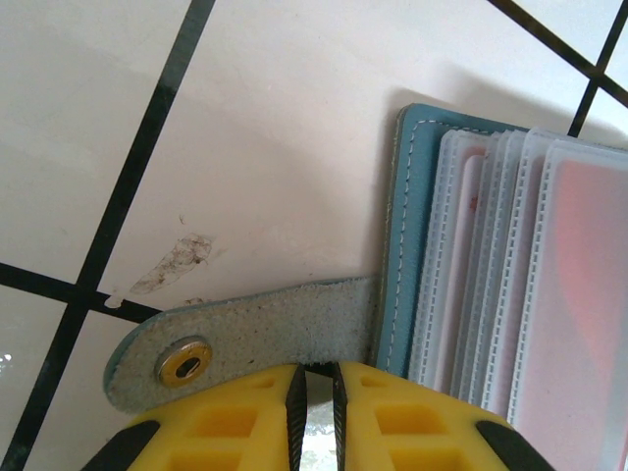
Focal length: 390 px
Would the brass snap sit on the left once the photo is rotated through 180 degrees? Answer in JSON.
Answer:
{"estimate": "no"}
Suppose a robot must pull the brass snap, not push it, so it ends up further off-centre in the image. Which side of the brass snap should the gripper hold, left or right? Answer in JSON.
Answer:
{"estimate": "left"}
